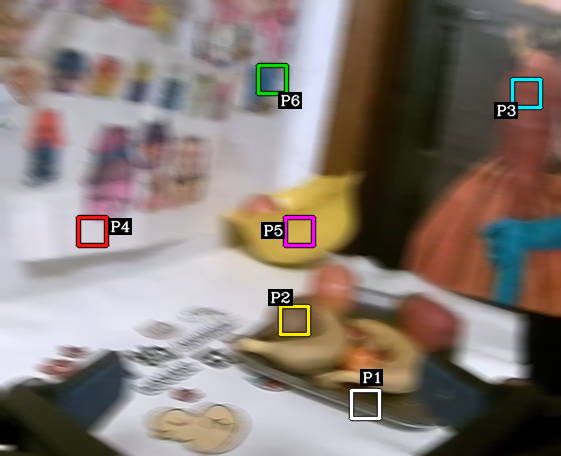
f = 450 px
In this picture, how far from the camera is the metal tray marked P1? That's 0.346 m.
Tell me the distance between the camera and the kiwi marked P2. Looks like 0.419 m.
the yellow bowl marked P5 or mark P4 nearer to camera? The nearer one is mark P4.
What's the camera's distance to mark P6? I'd say 0.769 m.
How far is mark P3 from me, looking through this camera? Estimated at 0.934 m.
